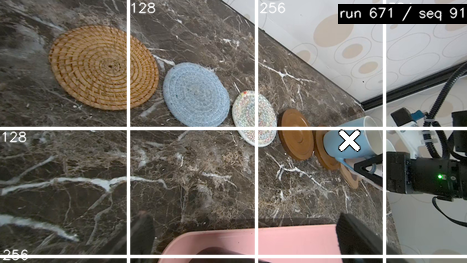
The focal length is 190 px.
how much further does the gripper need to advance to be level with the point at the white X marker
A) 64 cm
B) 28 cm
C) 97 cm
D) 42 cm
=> B
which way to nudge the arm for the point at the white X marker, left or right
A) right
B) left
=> A
